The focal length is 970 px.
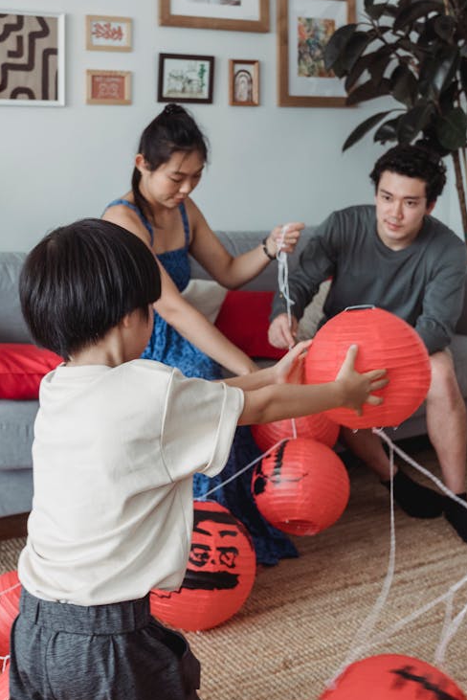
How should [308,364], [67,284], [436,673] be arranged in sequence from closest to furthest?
[67,284] → [436,673] → [308,364]

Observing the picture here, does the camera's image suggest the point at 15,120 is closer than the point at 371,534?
No

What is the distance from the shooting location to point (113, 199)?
3.59 m

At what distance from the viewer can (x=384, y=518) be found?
9.64 feet

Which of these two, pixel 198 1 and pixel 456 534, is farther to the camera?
pixel 198 1

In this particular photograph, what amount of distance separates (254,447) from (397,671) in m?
1.26

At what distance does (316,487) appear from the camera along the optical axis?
2206 millimetres

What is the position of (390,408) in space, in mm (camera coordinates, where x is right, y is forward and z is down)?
(271, 1665, 101)

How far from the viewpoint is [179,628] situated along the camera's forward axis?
85.8 inches

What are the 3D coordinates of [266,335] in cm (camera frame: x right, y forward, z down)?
(11, 311, -5)

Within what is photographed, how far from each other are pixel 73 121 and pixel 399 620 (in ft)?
6.86

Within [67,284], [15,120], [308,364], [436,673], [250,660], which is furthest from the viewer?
[15,120]

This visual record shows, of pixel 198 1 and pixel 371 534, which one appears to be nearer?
pixel 371 534

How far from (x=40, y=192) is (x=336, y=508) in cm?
173

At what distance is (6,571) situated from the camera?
8.37ft

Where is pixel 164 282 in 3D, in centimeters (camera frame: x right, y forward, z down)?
(-18, 246, -17)

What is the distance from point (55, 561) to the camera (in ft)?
4.04

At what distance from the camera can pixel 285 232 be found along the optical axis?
7.80 feet

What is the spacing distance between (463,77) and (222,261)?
1461 mm

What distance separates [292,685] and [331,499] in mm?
438

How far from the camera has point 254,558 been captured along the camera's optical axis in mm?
2154

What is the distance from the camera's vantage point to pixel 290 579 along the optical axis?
2.50 metres

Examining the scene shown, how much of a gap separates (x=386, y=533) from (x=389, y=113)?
181 centimetres
